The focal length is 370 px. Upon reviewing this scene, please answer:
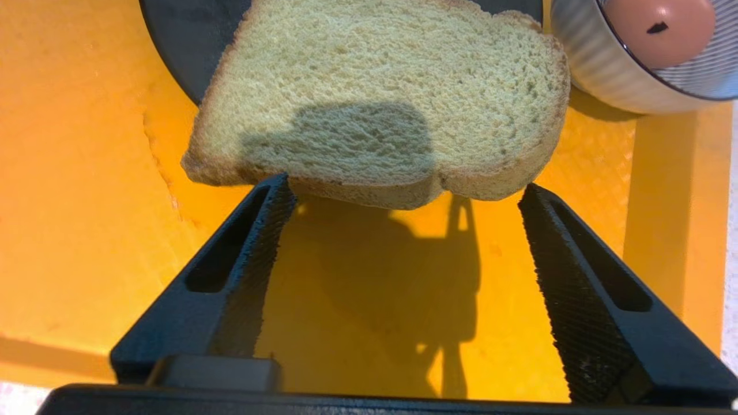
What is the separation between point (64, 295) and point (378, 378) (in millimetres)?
140

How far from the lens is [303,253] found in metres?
0.175

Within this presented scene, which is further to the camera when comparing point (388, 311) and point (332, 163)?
point (388, 311)

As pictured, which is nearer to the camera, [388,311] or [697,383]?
[697,383]

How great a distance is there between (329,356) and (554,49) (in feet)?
0.504

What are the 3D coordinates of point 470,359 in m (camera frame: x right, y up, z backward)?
(0.049, -0.076, -0.185)

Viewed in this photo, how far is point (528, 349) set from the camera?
0.631 feet

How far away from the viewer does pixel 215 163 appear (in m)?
0.130

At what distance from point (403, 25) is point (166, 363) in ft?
0.418

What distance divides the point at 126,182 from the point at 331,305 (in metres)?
0.107

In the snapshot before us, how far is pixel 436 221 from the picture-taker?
19.1cm

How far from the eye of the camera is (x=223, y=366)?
0.060m

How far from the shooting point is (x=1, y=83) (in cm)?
15.8

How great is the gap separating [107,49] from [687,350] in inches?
9.03

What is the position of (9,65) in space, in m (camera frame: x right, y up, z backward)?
(-0.157, 0.062, -0.159)

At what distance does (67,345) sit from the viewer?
0.488 feet

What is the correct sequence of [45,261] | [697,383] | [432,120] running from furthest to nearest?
[45,261]
[432,120]
[697,383]

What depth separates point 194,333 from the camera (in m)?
0.068

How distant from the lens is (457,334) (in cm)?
18.6

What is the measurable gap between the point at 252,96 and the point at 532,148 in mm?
97

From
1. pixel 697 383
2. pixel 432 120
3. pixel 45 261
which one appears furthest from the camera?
pixel 45 261

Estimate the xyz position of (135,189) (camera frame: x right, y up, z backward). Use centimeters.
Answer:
(-10.5, 0.8, -16.3)

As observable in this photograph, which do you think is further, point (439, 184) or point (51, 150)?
point (51, 150)
